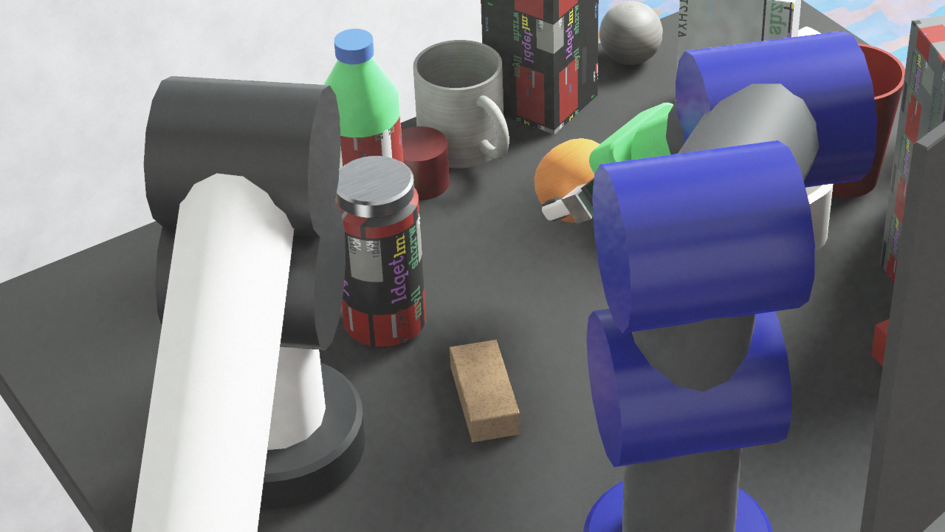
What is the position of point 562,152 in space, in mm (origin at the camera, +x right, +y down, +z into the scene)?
(66, -84, 1453)

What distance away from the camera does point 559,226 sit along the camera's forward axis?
1599 mm

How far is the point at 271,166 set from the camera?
3.991ft

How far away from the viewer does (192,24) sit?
1.921m

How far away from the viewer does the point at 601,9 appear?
3296 millimetres

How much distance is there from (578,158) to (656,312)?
0.378 meters

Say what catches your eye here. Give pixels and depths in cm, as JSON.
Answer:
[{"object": "mug", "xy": [465, 107], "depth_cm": 162.4}, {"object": "ball", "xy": [630, 32], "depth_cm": 173.3}]

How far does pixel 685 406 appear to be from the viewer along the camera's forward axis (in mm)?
1155

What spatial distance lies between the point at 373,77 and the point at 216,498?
1.546 ft

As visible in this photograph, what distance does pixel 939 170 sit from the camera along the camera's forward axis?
95.3 cm

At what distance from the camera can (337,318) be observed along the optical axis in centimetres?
133.4

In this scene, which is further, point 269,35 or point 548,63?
point 269,35

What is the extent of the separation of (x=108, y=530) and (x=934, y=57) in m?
0.663

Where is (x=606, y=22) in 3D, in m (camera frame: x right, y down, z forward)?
(0.119, -0.216, 1.746)

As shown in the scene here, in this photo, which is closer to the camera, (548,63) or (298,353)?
(298,353)

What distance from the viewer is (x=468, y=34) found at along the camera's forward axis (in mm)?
2132

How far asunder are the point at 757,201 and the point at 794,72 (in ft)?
0.561

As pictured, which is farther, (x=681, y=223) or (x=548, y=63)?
(x=548, y=63)
